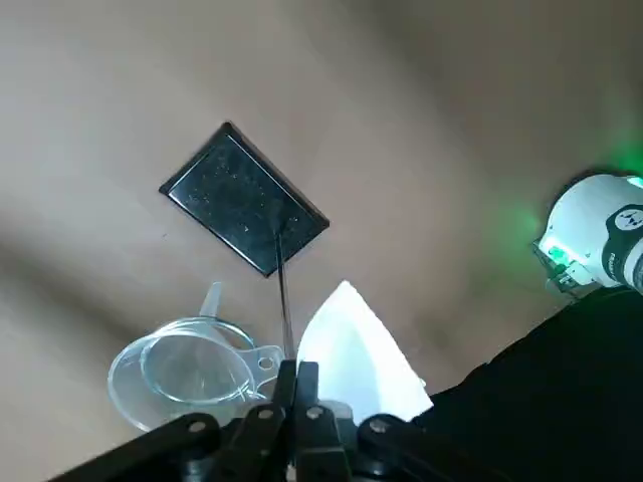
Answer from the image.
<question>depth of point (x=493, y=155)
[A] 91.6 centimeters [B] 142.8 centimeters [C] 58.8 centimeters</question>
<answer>C</answer>
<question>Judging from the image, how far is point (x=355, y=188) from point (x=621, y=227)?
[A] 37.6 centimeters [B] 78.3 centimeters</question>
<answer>A</answer>
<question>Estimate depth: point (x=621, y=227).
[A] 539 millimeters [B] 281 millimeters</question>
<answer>A</answer>
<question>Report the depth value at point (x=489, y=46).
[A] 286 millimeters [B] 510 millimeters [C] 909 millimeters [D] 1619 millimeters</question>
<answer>B</answer>
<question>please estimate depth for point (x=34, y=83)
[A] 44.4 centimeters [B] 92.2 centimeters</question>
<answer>A</answer>
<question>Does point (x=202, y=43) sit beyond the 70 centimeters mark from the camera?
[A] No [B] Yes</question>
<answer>A</answer>
